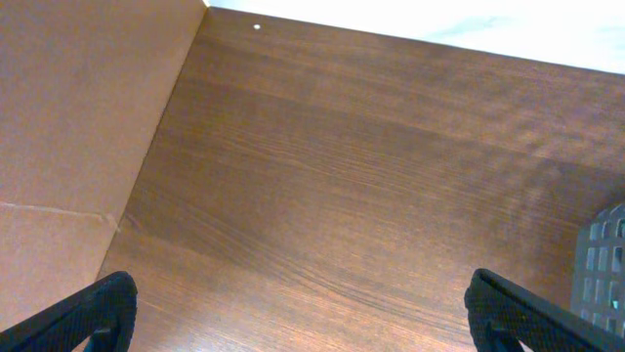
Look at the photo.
Which of these two is further from the camera: the spot at pixel <266, 171>, the brown cardboard wall at <67, 116>? Answer: the spot at pixel <266, 171>
How far do you reckon the spot at pixel <151, 228> is from the brown cardboard wall at <67, 116> in m? Round it. Answer: 0.20 metres
What's the as-the-crow-flies distance from the spot at pixel <266, 171> to the spot at pixel <121, 209> in m? Round it. Answer: 0.25 metres
